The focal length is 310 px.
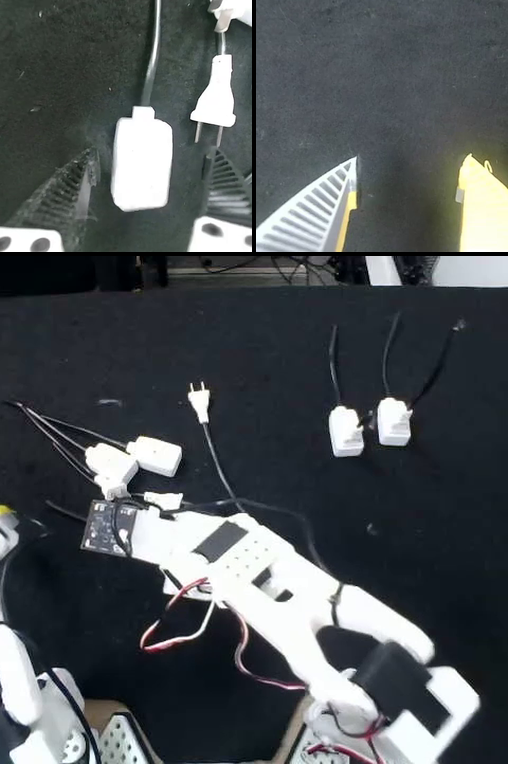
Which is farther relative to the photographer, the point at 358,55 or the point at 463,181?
the point at 358,55

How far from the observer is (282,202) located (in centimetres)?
14.5

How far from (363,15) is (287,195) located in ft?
0.29

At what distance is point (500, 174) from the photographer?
15.5cm

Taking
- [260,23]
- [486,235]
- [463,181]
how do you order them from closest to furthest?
[486,235], [463,181], [260,23]

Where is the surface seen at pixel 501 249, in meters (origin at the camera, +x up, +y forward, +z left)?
(-0.031, 0.080, -0.030)

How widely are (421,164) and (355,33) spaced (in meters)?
0.07

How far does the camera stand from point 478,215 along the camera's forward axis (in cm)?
9.3

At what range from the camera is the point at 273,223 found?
9.0 cm

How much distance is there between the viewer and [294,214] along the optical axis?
0.09m

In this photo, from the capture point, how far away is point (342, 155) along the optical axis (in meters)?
0.15

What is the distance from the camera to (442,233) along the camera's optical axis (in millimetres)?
154

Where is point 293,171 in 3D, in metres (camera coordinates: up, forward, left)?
(-0.021, 0.145, 0.040)

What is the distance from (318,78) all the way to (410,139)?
0.05 meters

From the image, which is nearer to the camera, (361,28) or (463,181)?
(463,181)

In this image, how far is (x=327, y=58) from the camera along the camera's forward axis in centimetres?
14.3

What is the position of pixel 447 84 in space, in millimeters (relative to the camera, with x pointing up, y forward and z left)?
(20, 149, -31)

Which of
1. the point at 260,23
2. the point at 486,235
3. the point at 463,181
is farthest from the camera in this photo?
the point at 260,23

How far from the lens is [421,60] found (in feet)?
0.48

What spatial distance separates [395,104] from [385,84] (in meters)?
0.01

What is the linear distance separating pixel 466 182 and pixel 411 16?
8.1 centimetres

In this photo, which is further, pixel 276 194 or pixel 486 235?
pixel 276 194

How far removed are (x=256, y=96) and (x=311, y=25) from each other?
0.04m
